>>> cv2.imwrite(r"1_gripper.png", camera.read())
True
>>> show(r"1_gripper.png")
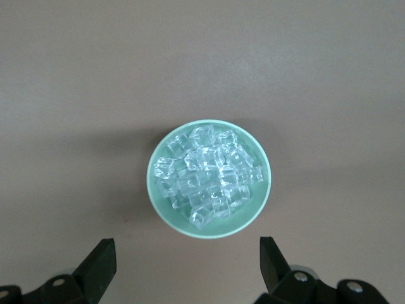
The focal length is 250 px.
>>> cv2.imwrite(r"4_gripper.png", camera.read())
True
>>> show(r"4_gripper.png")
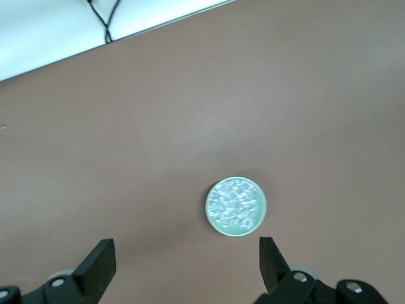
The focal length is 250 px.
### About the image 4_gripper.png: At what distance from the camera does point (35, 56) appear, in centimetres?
Around 56.6 cm.

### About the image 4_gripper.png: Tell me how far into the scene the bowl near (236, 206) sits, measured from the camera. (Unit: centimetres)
Approximately 55.9 cm.

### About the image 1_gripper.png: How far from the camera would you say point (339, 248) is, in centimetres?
Depth: 33.7 cm.

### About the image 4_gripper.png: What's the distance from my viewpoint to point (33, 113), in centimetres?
I'd estimate 57.0 cm.

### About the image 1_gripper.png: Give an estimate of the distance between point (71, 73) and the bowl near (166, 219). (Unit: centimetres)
That's roughly 20.6 cm.

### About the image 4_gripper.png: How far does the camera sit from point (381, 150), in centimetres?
Around 62.2 cm.

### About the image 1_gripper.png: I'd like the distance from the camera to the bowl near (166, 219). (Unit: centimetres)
Estimated at 26.8 cm.

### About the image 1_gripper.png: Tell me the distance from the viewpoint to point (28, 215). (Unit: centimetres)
About 32.6 cm.

